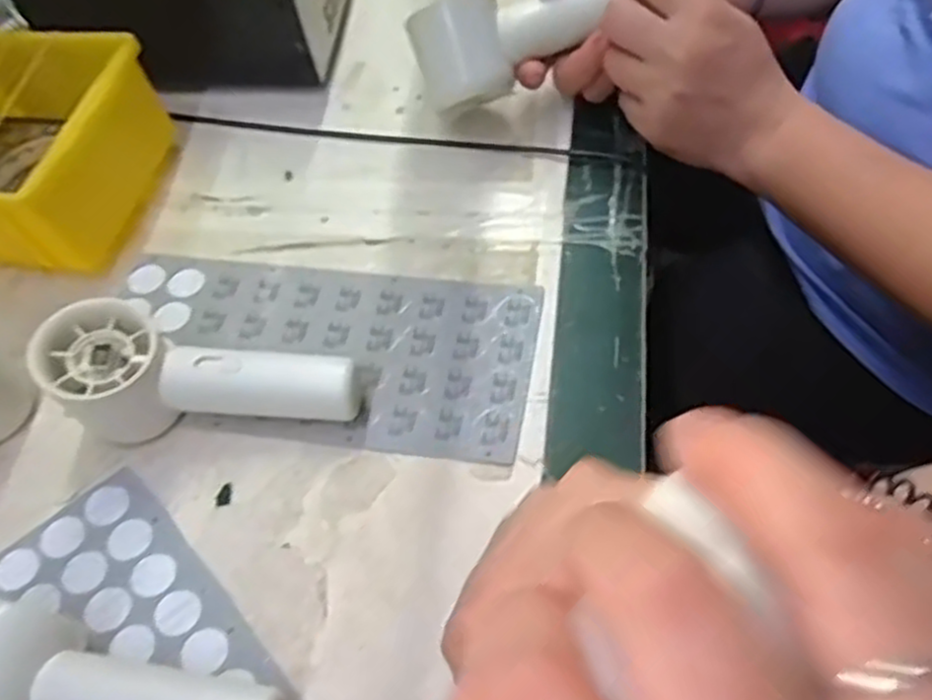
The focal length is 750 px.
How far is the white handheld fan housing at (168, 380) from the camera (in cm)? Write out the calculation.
Endpoints: (31, 336), (353, 420)
Real span ≈ 16.9 cm
Apparent span = √((353 - 31)² + (420 - 336)²) = 333 px
Depth = focal length · real span / apparent span = 750 · 16.9 / 333 = 38.1 cm
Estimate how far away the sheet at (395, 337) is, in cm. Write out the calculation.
Endpoints: (121, 291), (540, 329)
Real span ≈ 23.5 cm
Apparent span = √((540 - 121)² + (329 - 291)²) = 421 px
Depth = focal length · real span / apparent span = 750 · 23.5 / 421 = 41.9 cm
